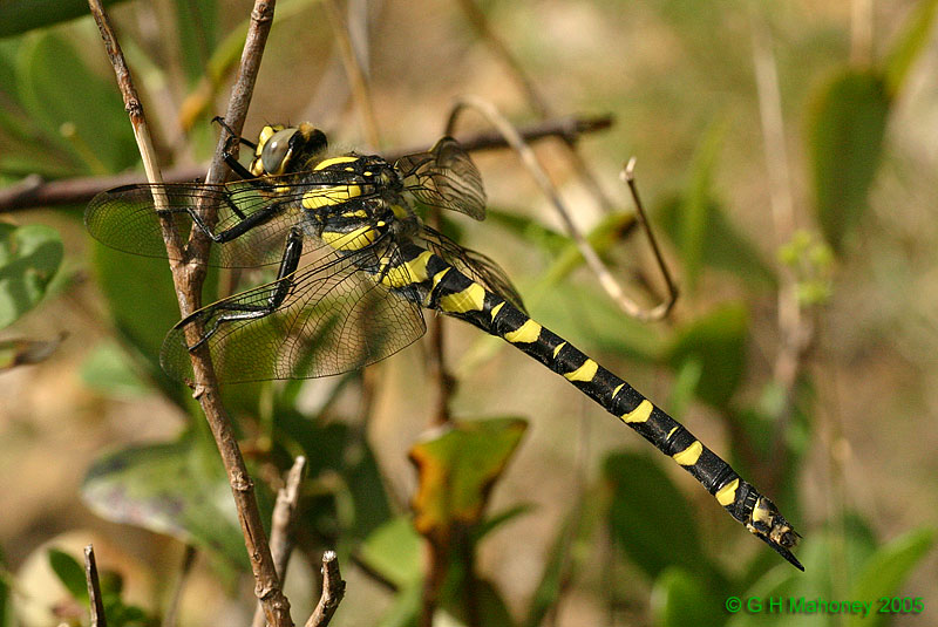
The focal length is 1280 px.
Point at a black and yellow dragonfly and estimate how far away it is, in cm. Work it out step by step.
Position in the image: (372, 283)
Edge pixels: (114, 189), (794, 535)
Span in pixels = √((794 - 114)² + (535 - 189)²) = 763 px
Actual span ≈ 8.8 cm
Distance from the camera = focal length · actual span / span in pixels = 1280 · 8.8 / 763 = 14.8 cm
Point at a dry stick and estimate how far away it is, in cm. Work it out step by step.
Position in the image: (562, 206)
Edge pixels: (466, 96), (656, 319)
Span in pixels = √((656 - 466)² + (319 - 96)²) = 293 px
Actual span ≈ 3.6 cm
Distance from the camera = focal length · actual span / span in pixels = 1280 · 3.6 / 293 = 15.7 cm
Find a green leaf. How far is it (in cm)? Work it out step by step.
Position in the image: (845, 148)
Edge pixels: (834, 249), (857, 70)
Span in pixels = √((857 - 834)² + (249 - 70)²) = 180 px
Actual span ≈ 2.5 cm
Distance from the camera = focal length · actual span / span in pixels = 1280 · 2.5 / 180 = 17.8 cm
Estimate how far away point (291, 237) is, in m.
0.147
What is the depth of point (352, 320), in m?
0.149
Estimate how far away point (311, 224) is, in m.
0.148
